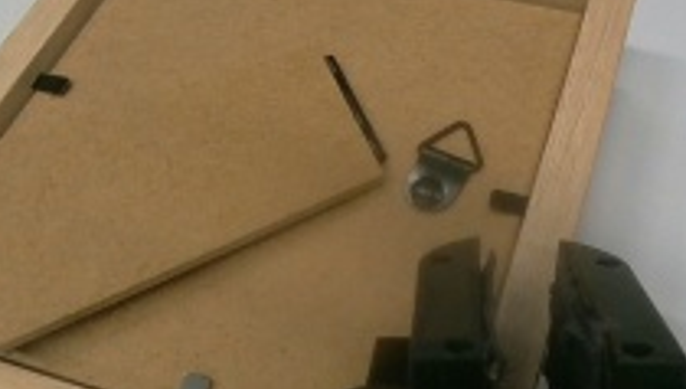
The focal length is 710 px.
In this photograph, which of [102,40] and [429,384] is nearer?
[429,384]

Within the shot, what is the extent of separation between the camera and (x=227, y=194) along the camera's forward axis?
0.408ft

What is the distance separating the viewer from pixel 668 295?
5.35 inches

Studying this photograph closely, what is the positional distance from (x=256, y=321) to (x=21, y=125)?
0.240 ft

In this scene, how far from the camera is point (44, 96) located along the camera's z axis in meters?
0.159

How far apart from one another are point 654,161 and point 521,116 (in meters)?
0.045

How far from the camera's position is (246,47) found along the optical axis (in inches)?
6.09

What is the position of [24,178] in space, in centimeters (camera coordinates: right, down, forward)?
(-5.6, -0.2, 13.6)

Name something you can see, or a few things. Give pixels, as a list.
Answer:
- small triangular metal hanging ring (458, 152)

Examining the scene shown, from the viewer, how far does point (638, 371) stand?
6.8cm

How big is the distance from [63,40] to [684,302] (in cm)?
14.3

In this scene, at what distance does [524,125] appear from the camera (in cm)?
12.9

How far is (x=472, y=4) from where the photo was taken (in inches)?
6.08

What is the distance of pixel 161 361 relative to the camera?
0.110m

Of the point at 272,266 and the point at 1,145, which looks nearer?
the point at 272,266

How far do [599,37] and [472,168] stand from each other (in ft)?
0.125

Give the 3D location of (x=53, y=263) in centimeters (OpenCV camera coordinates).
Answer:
(-4.6, 1.1, 12.1)

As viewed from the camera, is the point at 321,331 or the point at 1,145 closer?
the point at 321,331
